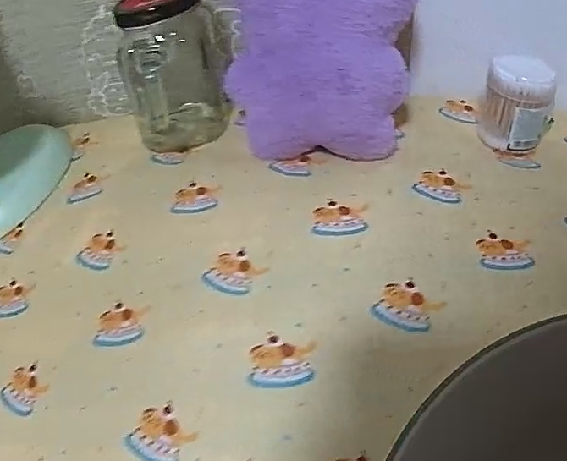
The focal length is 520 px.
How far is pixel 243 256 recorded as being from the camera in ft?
1.166

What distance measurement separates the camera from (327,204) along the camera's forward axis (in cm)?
38.0

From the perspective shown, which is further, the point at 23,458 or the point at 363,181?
the point at 363,181

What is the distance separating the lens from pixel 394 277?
1.063 ft

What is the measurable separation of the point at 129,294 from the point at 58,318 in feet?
0.189

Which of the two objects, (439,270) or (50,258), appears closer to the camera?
(439,270)

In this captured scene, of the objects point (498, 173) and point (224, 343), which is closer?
point (224, 343)

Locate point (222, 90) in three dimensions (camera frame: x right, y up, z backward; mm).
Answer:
(-58, 126, -451)

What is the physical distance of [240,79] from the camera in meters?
0.399

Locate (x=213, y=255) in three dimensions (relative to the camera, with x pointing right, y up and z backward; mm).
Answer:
(-48, -15, -361)

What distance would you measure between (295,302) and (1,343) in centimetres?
22.3

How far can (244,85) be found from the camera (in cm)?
39.7

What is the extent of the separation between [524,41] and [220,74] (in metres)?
0.268

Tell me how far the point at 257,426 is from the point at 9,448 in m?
0.169

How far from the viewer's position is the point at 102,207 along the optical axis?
1.384 feet

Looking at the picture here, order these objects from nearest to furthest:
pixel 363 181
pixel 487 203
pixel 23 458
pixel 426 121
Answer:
pixel 23 458 → pixel 487 203 → pixel 363 181 → pixel 426 121

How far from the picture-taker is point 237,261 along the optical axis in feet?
1.159

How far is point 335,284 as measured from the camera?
0.327 metres

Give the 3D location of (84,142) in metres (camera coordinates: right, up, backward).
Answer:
(-0.203, 0.099, -0.501)

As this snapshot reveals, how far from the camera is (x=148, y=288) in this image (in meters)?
0.351

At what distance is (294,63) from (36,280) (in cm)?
24.6

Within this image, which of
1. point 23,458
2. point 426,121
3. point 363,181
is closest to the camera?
point 23,458

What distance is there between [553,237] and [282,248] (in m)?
0.190
